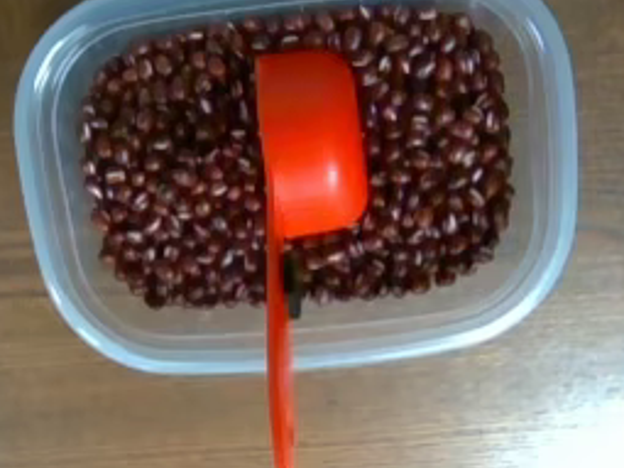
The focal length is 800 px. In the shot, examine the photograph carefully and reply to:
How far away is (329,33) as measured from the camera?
0.243 m

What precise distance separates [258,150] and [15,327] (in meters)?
0.139

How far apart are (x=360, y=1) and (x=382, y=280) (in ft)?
0.287

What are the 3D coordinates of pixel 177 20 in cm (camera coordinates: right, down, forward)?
(-4.0, -6.2, 23.3)

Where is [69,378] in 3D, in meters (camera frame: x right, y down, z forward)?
(-0.101, 0.060, 0.324)

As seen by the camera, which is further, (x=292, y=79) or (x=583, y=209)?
(x=583, y=209)

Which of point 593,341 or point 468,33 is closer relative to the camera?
point 468,33

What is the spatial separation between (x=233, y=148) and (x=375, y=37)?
5.5 centimetres

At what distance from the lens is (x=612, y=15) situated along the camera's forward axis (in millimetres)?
292

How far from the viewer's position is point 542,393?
12.78 inches

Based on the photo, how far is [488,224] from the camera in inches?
10.06

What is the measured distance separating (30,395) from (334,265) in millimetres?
153

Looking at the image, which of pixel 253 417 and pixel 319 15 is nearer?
pixel 319 15

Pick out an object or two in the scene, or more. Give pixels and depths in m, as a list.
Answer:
- scoop [309,140]: 0.231 m
- beans [165,187]: 0.251 m
- tub [542,165]: 0.236 m

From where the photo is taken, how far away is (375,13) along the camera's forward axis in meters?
0.243

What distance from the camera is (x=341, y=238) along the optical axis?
10.09 inches

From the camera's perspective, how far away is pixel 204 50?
246 millimetres

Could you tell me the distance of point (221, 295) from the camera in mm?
264
